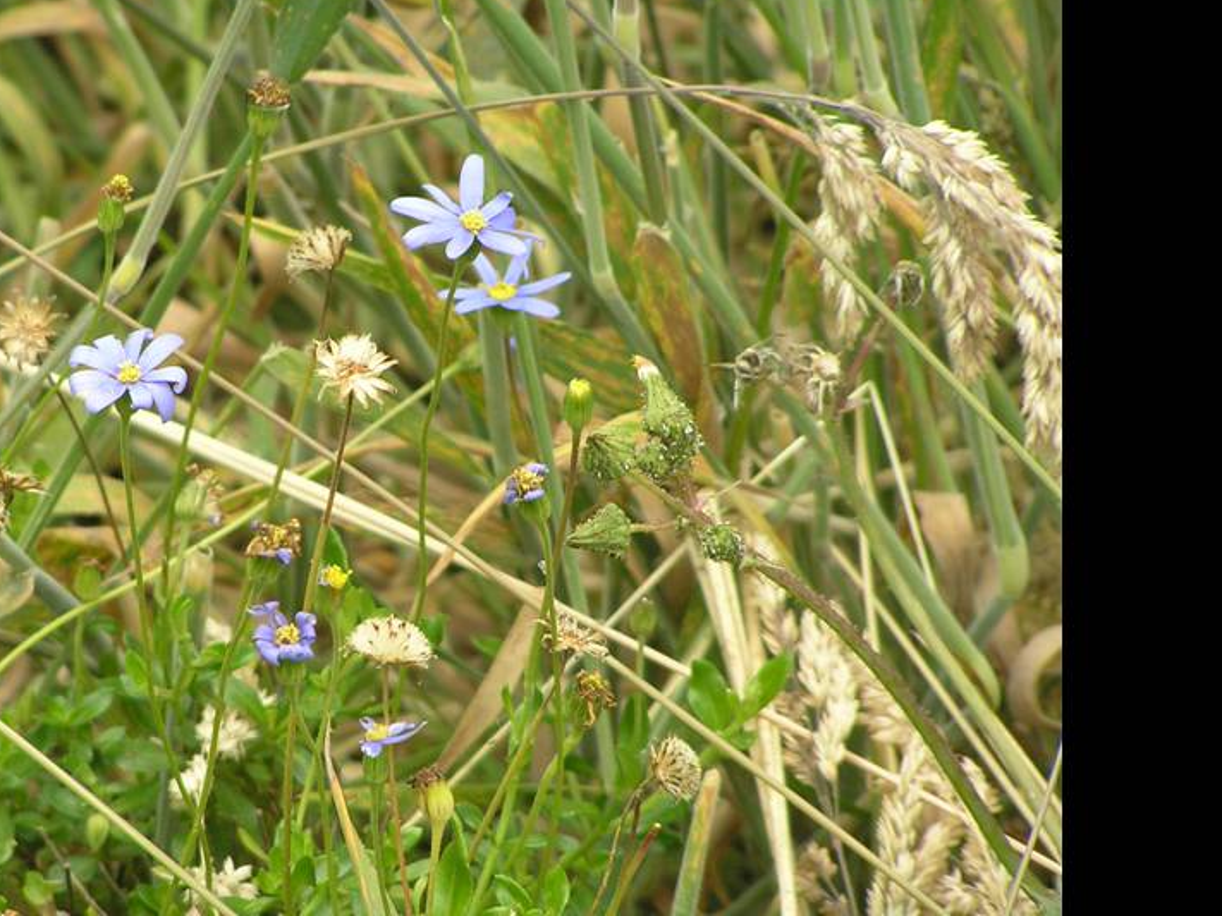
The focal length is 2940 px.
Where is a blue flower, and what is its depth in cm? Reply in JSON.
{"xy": [463, 217], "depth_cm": 55.4}
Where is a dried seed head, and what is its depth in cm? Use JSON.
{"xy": [844, 213], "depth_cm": 59.9}
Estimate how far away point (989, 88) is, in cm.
81.1
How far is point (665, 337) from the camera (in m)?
0.714
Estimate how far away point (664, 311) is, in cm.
70.8
